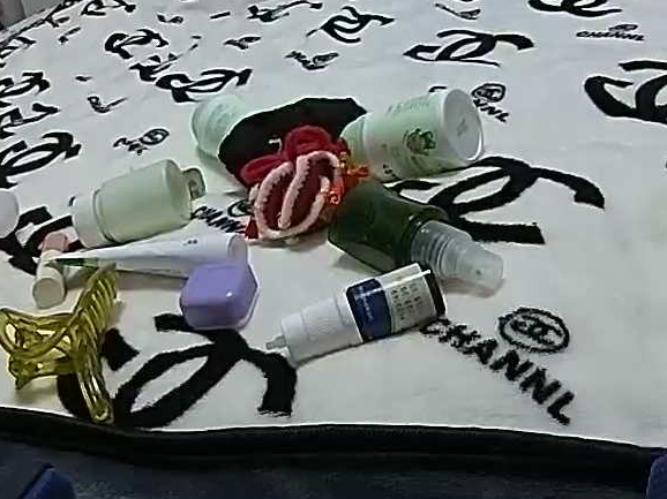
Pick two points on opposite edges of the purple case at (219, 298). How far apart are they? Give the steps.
Actual size ≈ 3.8 cm
Edge pixels: (182, 315), (257, 281)
Apparent size = √((257 - 182)² + (315 - 281)²) = 82 px
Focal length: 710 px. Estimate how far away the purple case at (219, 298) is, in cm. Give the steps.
Depth = focal length × actual size / apparent size = 710 × 3.8 / 82 = 32.9 cm
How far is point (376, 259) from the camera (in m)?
0.32
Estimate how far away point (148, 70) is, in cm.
83.0
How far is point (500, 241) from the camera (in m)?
0.32
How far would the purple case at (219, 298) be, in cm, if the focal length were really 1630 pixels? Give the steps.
Depth = focal length × actual size / apparent size = 1630 × 3.8 / 82 = 75.5 cm
